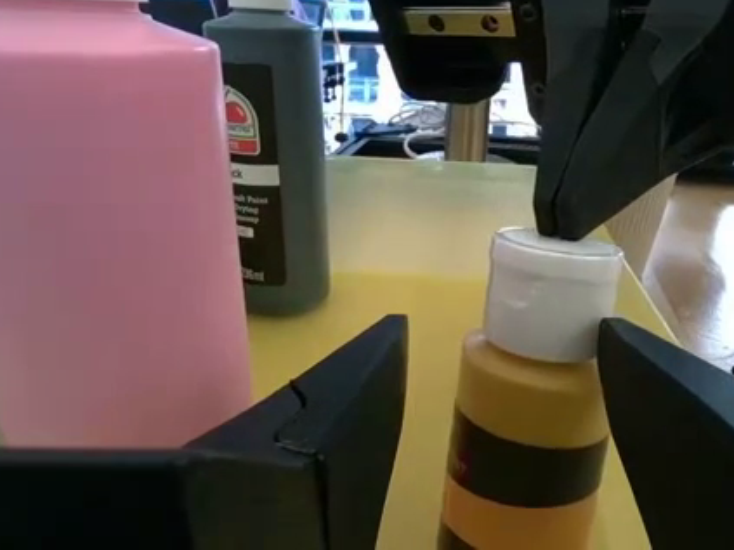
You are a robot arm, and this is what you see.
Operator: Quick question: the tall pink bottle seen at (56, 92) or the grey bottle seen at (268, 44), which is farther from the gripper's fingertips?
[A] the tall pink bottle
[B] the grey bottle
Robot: B
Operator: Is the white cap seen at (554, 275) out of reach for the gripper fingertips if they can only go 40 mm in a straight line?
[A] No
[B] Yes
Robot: A
